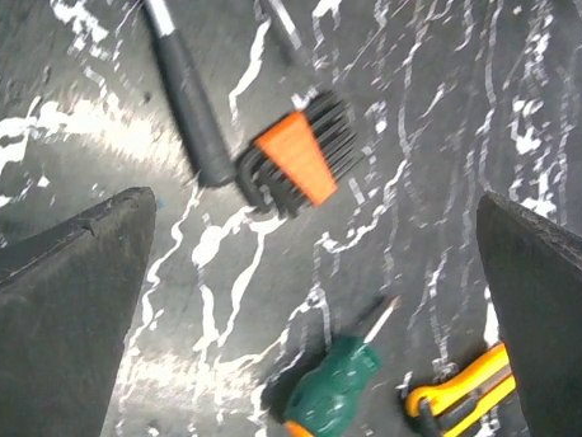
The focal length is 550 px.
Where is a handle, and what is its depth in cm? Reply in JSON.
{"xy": [195, 118], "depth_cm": 28.0}
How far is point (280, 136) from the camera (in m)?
0.299
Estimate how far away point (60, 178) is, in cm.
25.2
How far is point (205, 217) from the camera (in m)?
0.286
